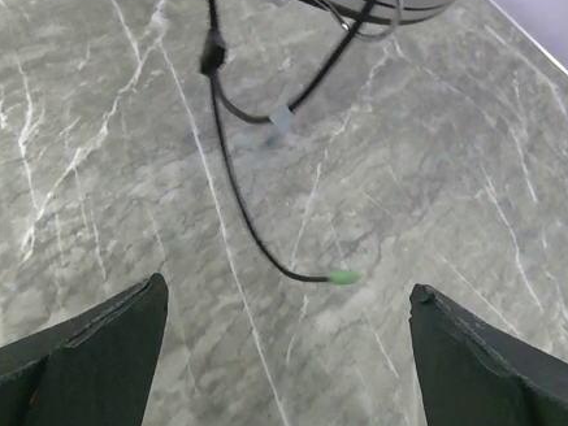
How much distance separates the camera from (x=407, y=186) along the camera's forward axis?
1.284ft

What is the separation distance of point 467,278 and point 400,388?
0.341 feet

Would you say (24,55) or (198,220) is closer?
(198,220)

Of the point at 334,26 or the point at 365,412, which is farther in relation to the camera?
the point at 334,26

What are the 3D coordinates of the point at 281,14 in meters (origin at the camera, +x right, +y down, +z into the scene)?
(-0.002, -0.173, 0.451)

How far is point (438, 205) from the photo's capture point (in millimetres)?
390

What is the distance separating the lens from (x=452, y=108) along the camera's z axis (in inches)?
17.97

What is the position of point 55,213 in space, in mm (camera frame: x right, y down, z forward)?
(-131, 1, 298)

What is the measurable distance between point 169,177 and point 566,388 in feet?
0.95

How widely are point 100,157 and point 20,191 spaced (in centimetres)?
5.1

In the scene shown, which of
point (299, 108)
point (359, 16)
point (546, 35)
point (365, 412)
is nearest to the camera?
point (359, 16)

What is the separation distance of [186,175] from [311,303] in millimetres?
116

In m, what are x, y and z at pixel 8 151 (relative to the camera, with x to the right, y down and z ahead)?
(-0.163, -0.036, 0.310)

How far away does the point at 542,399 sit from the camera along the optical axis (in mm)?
66

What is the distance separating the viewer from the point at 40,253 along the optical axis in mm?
284

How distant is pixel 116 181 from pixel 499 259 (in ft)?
0.92

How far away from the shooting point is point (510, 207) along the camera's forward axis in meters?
0.41

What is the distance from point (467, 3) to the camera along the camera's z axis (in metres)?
0.56

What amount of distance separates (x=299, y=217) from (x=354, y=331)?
0.09 meters

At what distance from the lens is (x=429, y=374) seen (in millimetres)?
125

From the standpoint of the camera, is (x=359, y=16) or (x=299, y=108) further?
(x=299, y=108)

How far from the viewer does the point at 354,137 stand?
401 millimetres

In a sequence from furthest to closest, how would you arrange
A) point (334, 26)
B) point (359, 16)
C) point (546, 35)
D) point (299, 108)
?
point (546, 35), point (334, 26), point (299, 108), point (359, 16)
